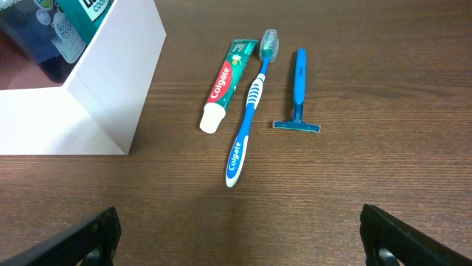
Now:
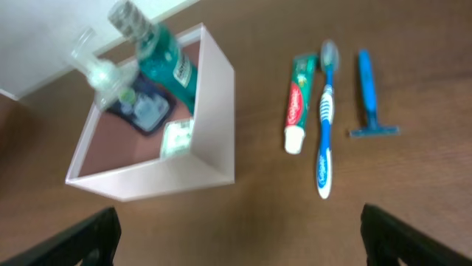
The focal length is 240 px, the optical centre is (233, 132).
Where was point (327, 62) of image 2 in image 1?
[266, 48]
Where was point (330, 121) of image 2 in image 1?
[255, 107]
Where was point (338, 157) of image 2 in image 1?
[255, 146]
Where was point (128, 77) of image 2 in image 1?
out of view
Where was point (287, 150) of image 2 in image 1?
[201, 128]
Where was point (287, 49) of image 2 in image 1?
[230, 30]
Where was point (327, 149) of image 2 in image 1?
[246, 135]
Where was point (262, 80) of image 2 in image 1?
[195, 52]
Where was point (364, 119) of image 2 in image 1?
[290, 113]
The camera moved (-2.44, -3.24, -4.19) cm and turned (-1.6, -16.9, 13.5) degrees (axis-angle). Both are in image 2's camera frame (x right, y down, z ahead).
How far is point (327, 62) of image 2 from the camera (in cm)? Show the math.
In image 1: (266, 48)
Lens distortion: small
With the camera's turn undone = (266, 48) rotated by (1.6, 16.9, -13.5) degrees = (319, 19)
Parallax in y = 19 - 62 = -43 px
Pixels from centre = 19 - 132 = -113 px
Depth = (focal length * move down - pixels from centre * move ahead) / parallax = (240 * (-3.24) - (-113) * (-4.19)) / (-43) = (-777.6 - 473.47) / (-43) = -1251.07 / (-43) = 29.1 cm
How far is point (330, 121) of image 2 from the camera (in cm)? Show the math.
In image 1: (255, 107)
Lens distortion: small
With the camera's turn undone = (255, 107) rotated by (1.6, 16.9, -13.5) degrees = (322, 85)
Parallax in y = 85 - 121 = -36 px
Pixels from centre = 85 - 132 = -47 px
Depth = (focal length * move down - pixels from centre * move ahead) / parallax = (240 * (-3.24) - (-47) * (-4.19)) / (-36) = (-777.6 - 196.93) / (-36) = -974.53 / (-36) = 27.1 cm
